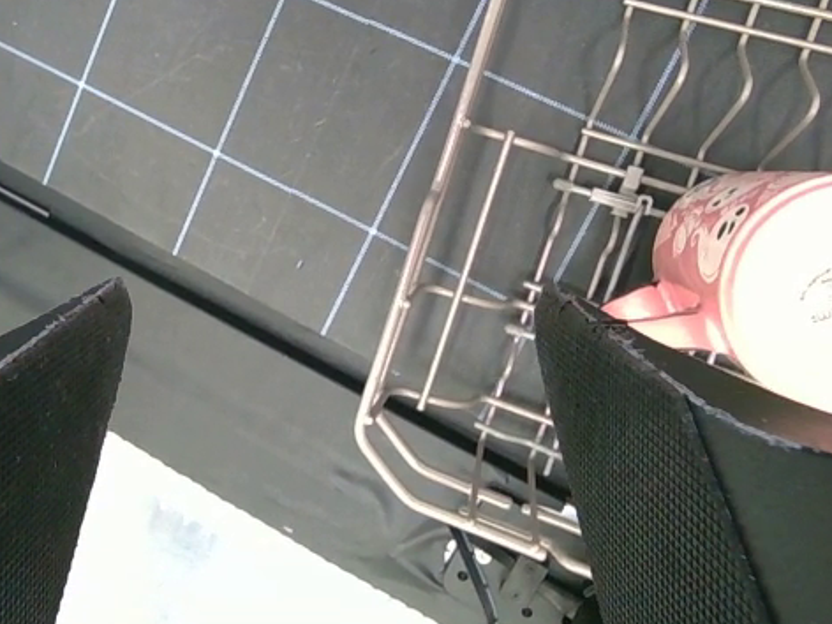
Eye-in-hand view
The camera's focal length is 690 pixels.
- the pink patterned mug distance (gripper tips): 178mm
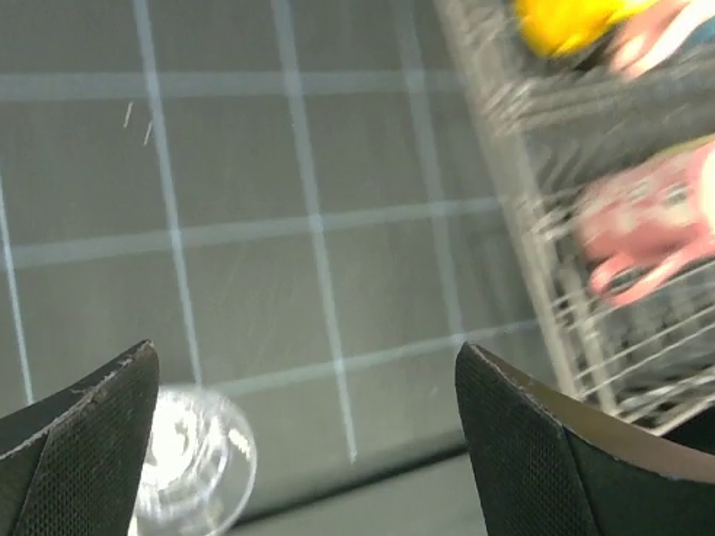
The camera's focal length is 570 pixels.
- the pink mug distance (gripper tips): 386mm
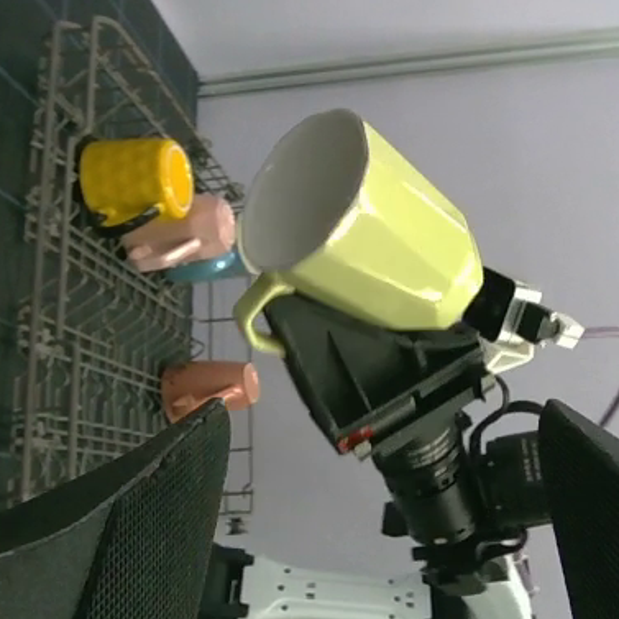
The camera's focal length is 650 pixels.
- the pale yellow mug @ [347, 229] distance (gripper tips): 126mm
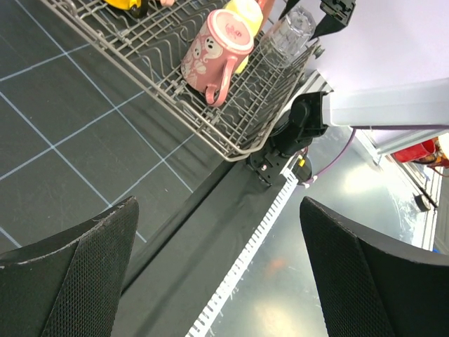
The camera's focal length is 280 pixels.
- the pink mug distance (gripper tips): 335mm
